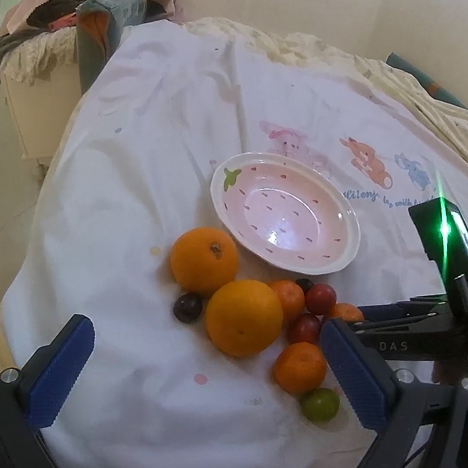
breadth of the small dark round fruit at pixel 188,307 - 0.027 meters
the pink strawberry-print plate at pixel 285,212 z-depth - 0.336 meters
range to the small dark round fruit at pixel 188,307 - 0.218 meters
the small dark round fruit at pixel 188,307 to the pink strawberry-print plate at pixel 285,212 dist - 0.190 meters
